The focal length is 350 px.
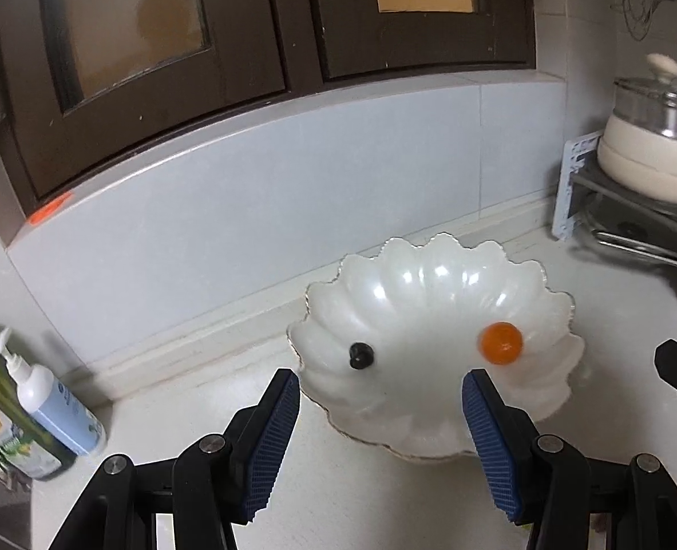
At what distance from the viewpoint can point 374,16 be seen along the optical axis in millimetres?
342

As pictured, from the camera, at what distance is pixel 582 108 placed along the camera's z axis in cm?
43.4

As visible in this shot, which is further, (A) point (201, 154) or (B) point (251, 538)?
(A) point (201, 154)

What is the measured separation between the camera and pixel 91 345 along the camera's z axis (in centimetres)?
36.4

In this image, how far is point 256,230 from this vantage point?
37.7cm

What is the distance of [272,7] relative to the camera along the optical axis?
30.9 cm

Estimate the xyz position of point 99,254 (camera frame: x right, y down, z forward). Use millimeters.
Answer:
(-261, -23, 319)

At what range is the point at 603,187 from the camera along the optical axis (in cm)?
35.6

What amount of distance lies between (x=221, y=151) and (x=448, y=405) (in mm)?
331

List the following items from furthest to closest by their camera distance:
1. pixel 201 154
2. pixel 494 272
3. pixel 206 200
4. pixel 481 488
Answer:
pixel 494 272 → pixel 206 200 → pixel 201 154 → pixel 481 488

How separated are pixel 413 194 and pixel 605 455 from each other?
36.7 cm

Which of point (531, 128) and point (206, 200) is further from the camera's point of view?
point (531, 128)

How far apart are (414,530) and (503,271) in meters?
0.30

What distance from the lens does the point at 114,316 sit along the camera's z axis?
360mm

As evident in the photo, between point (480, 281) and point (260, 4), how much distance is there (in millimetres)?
416

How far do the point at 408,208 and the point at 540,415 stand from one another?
0.957 feet

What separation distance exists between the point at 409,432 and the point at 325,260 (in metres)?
0.23

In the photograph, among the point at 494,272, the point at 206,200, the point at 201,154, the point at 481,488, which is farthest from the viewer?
the point at 494,272

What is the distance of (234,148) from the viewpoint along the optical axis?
1.054 ft

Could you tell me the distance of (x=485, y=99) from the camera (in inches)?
14.91

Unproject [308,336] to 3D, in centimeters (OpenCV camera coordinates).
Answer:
(-3.1, 6.3, 35.6)

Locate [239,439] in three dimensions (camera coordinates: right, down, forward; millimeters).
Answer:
(-26, 41, 81)

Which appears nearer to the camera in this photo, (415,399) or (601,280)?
(415,399)
